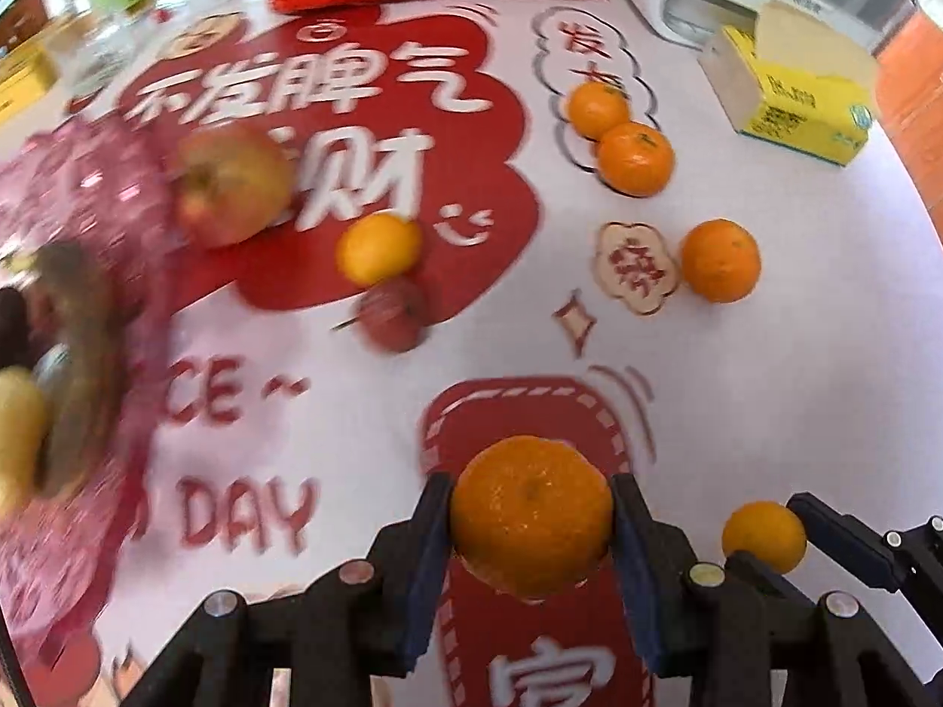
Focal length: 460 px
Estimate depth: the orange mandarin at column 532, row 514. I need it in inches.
The orange mandarin at column 532, row 514 sits about 3.9 inches away.
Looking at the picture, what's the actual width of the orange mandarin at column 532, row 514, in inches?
It measures about 1.5 inches.
